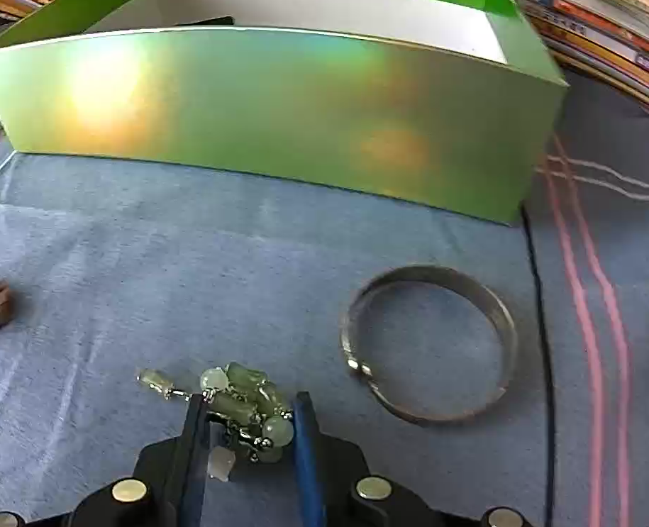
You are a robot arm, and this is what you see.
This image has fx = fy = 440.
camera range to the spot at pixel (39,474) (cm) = 11
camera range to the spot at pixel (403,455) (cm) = 12
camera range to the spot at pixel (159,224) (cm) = 18
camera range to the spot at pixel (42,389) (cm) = 12
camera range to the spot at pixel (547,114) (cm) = 14
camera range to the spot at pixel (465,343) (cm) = 15
